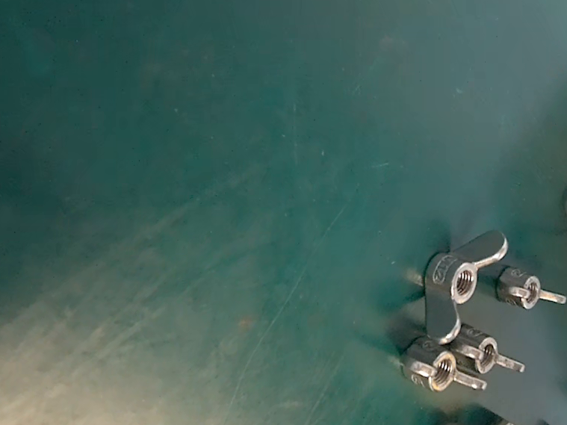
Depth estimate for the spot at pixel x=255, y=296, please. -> 6.8 in.
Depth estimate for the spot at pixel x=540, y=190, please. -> 9.9 in.
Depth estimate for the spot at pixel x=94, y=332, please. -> 6.0 in.
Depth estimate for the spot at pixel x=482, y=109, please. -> 8.4 in.
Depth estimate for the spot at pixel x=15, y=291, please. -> 5.6 in.
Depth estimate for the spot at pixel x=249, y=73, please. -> 6.2 in.
